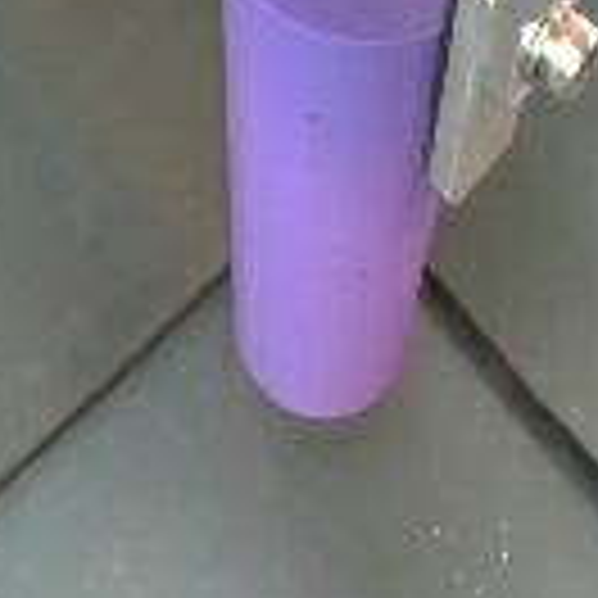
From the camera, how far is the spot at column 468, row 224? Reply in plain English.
Relative to the camera, the spot at column 468, row 224 sits at a depth of 279 millimetres.
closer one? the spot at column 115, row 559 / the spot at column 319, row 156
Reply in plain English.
Of the spot at column 115, row 559 and the spot at column 319, row 156, nearest the camera position is the spot at column 319, row 156.
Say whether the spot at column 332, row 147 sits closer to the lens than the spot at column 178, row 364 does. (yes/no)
yes
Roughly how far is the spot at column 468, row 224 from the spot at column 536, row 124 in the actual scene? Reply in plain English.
The spot at column 536, row 124 lies at a distance from the spot at column 468, row 224 of about 39 millimetres.
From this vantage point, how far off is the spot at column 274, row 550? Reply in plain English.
The spot at column 274, row 550 sits 258 millimetres from the camera.
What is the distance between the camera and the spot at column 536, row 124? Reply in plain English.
The spot at column 536, row 124 is at a depth of 265 millimetres.
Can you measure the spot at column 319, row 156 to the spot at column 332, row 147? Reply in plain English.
The vector from the spot at column 319, row 156 to the spot at column 332, row 147 has a length of 3 millimetres.
